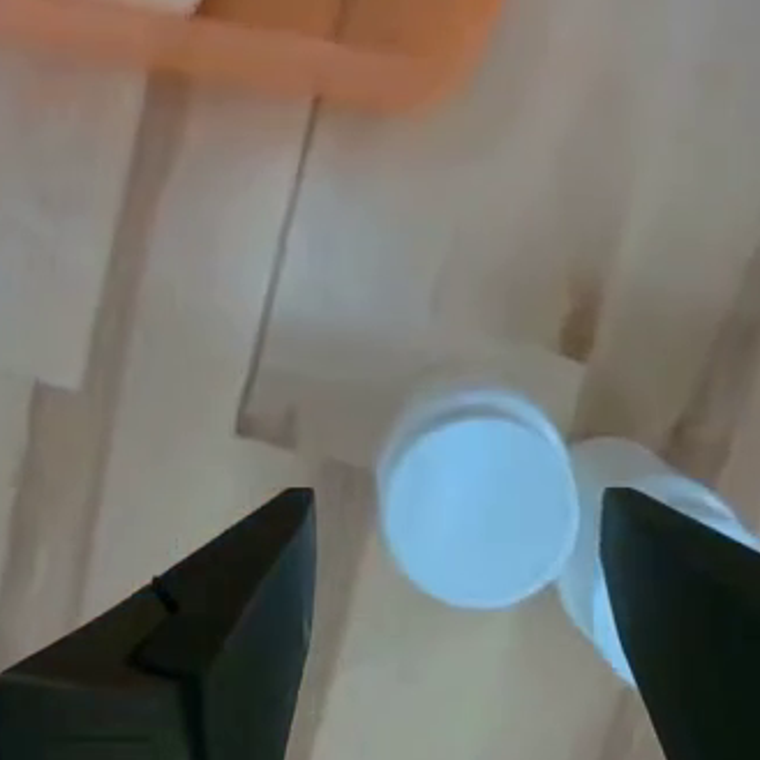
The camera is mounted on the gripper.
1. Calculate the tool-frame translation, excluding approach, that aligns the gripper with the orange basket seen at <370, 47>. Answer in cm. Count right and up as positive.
[-2.0, 7.4]
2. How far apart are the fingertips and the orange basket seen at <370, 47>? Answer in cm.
14.2
